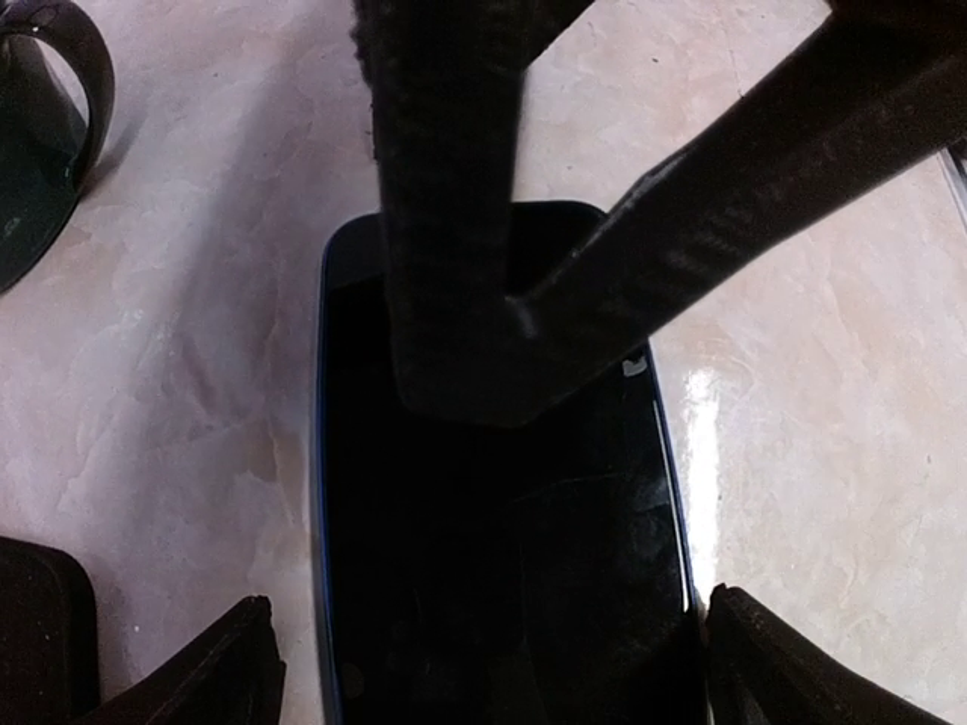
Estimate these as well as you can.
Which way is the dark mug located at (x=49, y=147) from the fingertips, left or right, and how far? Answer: left by 5.2 inches
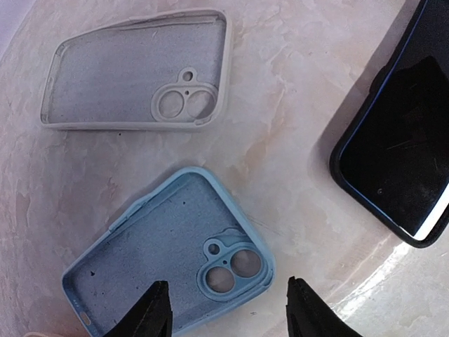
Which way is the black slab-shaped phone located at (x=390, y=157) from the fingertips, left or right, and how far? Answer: right by 3.1 inches
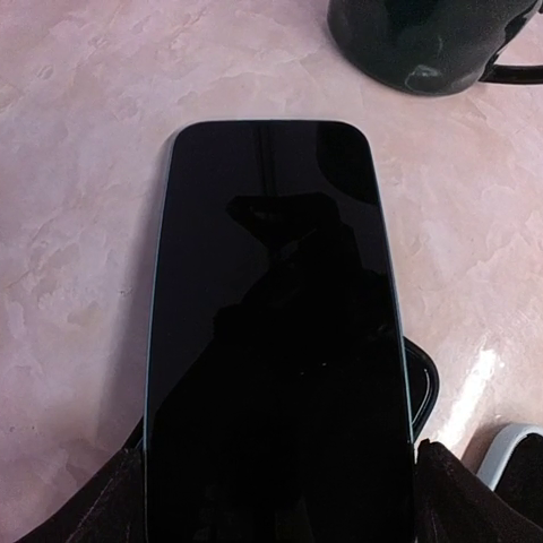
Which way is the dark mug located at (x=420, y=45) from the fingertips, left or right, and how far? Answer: right by 2.2 inches
